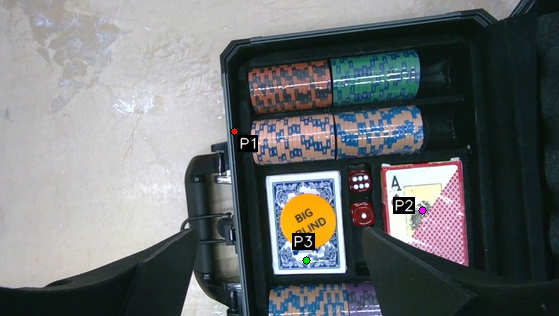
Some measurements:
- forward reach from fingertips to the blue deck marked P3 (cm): 4.6
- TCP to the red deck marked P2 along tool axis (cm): 6.6
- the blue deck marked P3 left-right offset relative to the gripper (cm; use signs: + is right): 2.3
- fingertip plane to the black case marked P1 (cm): 10.8
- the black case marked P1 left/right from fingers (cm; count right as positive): -3.8
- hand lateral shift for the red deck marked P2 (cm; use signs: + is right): 12.0
